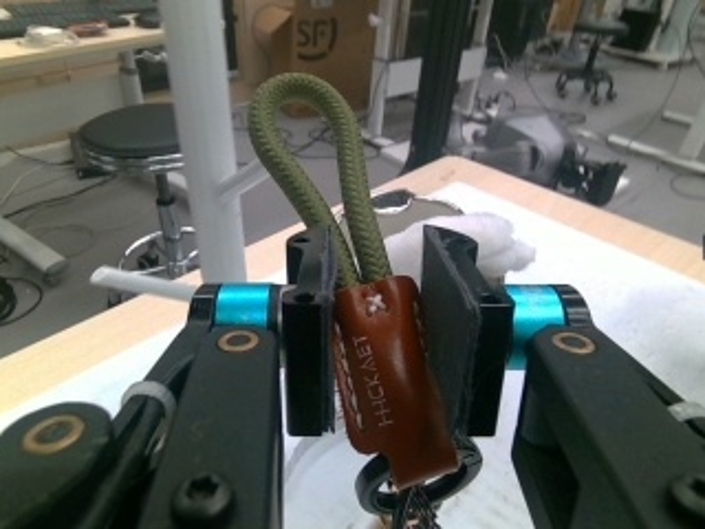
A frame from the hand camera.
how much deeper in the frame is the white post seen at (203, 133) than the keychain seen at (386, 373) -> 8.1 centimeters.
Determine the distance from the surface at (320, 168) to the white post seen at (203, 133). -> 195.7 centimeters.
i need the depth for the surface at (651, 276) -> 48.4 centimeters.
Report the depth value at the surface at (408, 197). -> 34.0 centimeters.
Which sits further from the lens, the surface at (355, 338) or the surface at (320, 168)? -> The surface at (320, 168).
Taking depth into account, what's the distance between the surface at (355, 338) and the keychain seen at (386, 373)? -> 0.9 centimeters.
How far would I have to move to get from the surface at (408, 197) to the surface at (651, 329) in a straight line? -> 25.4 centimeters.
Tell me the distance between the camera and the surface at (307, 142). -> 230.7 centimeters.
